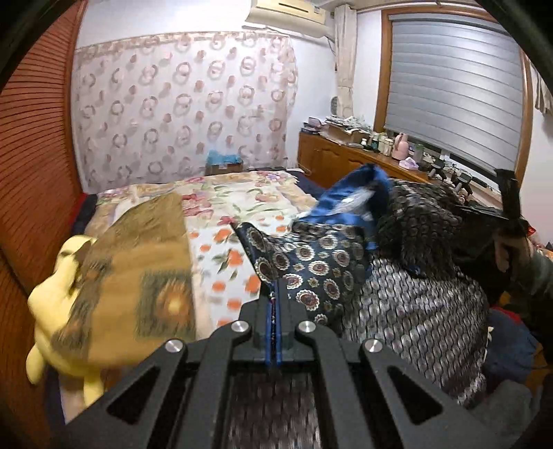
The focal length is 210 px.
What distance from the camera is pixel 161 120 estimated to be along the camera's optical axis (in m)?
1.575

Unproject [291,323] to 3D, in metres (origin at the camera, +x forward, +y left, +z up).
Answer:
(0.081, -0.007, -0.039)

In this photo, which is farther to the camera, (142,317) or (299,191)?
(299,191)

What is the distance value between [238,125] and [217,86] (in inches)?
18.36

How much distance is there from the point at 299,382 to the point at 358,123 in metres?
2.154

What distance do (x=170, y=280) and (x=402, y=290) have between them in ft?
1.226

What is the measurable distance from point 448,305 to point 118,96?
2.386 metres

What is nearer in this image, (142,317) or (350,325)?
(142,317)

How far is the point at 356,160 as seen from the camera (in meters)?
1.651

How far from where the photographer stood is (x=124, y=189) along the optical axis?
3.633 ft

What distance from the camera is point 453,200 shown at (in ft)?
1.021

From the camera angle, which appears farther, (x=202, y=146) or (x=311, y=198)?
(x=202, y=146)

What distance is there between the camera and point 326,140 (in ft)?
6.321

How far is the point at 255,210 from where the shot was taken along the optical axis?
110.3 centimetres

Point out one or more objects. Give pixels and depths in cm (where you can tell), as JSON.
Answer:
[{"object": "navy brocade garment", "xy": [311, 263]}, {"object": "floral blanket", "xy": [225, 207], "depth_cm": 110.4}, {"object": "tan patterned cloth", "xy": [138, 259], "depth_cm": 26.6}, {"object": "yellow plush toy", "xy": [62, 276]}]

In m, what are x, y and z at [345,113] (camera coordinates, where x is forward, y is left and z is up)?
(1.932, -0.759, 1.238)

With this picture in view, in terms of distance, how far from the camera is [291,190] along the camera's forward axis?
4.432 feet

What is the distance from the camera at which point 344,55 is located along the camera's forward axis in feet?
5.252
